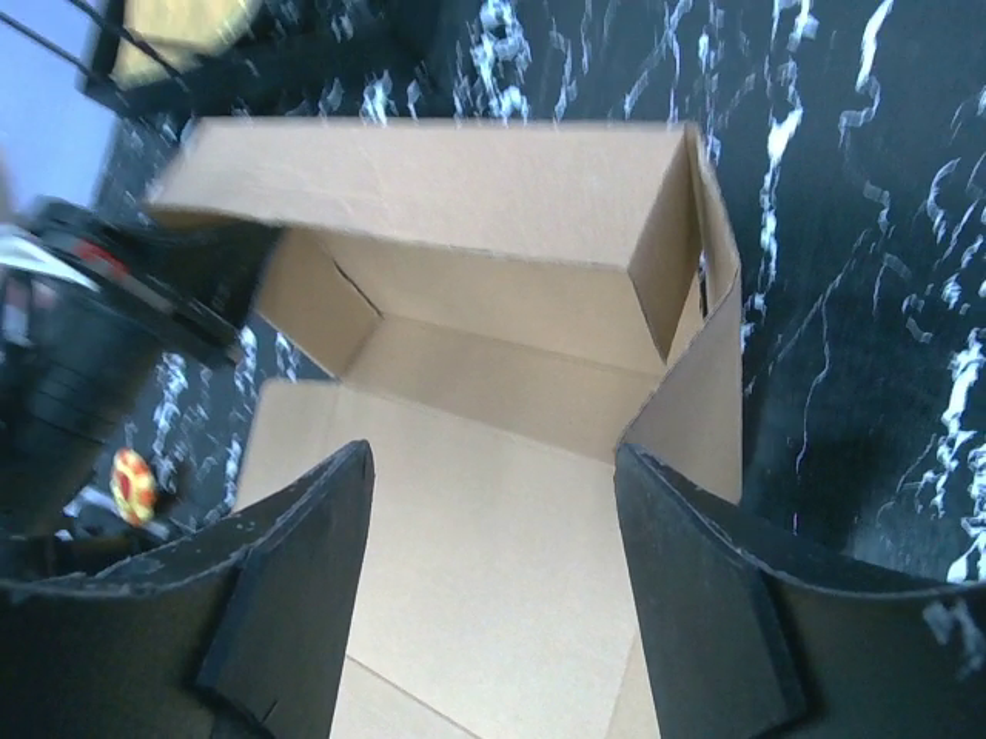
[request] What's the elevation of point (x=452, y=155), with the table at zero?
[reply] 17.4 centimetres
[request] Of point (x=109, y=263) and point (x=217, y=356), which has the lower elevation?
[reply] point (x=217, y=356)
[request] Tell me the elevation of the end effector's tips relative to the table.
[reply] 21.8 centimetres
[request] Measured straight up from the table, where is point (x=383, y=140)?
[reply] 17.3 centimetres
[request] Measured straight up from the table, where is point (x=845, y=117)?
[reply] 0.0 centimetres
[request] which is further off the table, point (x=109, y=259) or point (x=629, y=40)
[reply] point (x=109, y=259)
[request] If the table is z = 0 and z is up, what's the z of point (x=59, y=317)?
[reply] 21.5 centimetres
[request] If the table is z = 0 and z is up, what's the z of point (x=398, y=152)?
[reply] 17.5 centimetres
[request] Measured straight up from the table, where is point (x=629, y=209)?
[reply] 17.8 centimetres
